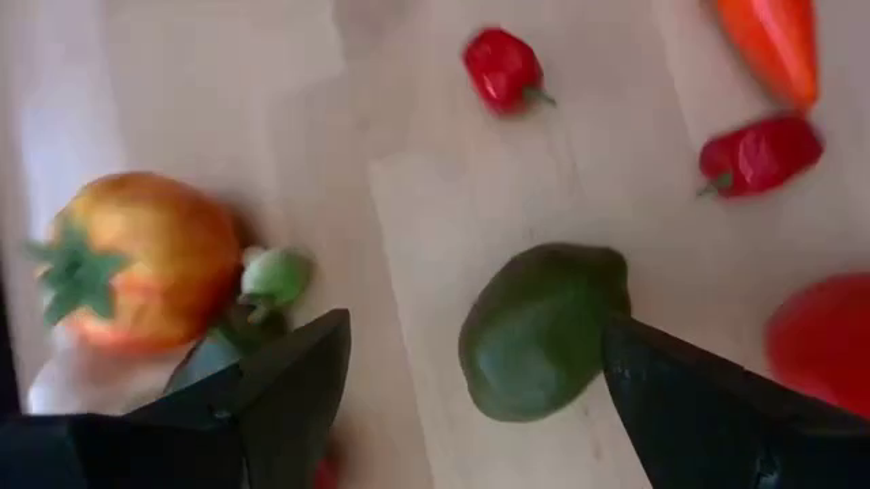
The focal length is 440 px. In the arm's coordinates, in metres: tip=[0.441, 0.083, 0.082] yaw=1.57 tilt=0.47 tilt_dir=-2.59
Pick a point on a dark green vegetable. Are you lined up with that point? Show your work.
Dark green vegetable: pixel (543, 330)
Going straight down, the gripper lands at: (505, 308)
Error right in the picture ≈ 0.013 m
Error up in the picture ≈ -0.007 m
Picture right, in the arm's axes = (cos(yaw), sin(yaw)) = (cos(1.57), sin(1.57)) = (0.001, 1.000)
Picture up, in the arm's axes = (-sin(yaw), cos(yaw)) = (-1.000, 0.001)
Move = error right × picture right + error up × picture up = 0.013 × (0.001, 1.000) + (-0.007) × (-1.000, 0.001) = (0.007, 0.013) m
New position = tip + move = (0.441, 0.083) + (0.007, 0.013) = (0.448, 0.096) m
Length of the move = √(0.007² + 0.013²) = 0.015 m
Lined up (within 0.02 m)? 0.015 < 0.02, so yes
